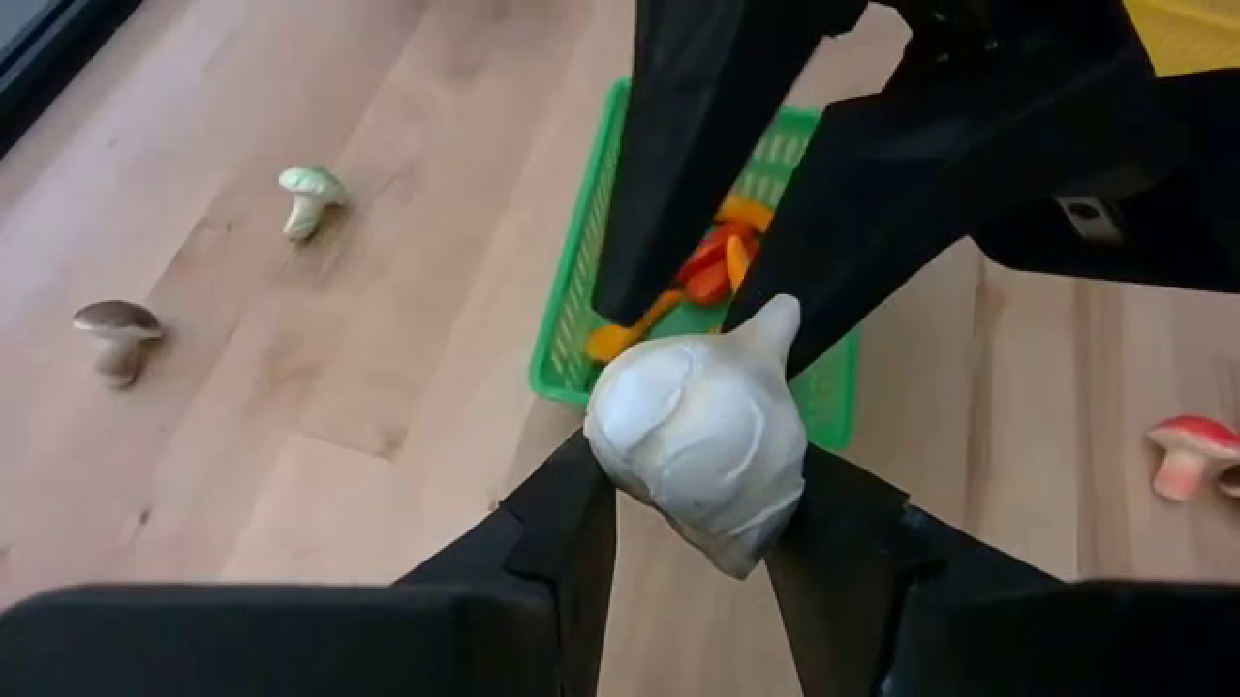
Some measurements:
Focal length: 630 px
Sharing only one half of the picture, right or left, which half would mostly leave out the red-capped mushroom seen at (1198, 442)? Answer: left
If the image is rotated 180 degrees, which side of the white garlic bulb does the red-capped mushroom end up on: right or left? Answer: left
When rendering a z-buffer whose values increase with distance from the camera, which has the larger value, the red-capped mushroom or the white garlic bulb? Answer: the red-capped mushroom
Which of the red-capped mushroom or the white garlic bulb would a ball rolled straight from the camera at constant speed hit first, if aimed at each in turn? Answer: the white garlic bulb
